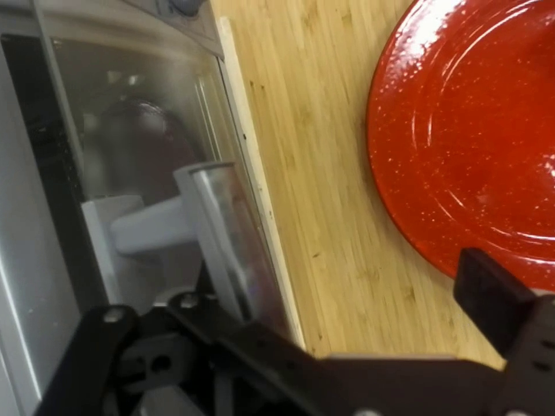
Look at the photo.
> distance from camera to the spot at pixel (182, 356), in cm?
approx. 11.3 cm
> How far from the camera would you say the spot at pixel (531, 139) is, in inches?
approx. 11.8 in
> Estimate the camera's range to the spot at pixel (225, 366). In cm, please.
approx. 9.3 cm
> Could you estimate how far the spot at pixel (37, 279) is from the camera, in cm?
approx. 16.1 cm
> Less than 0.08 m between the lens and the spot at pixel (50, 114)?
nope
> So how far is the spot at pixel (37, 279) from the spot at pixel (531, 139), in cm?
approx. 31.1 cm
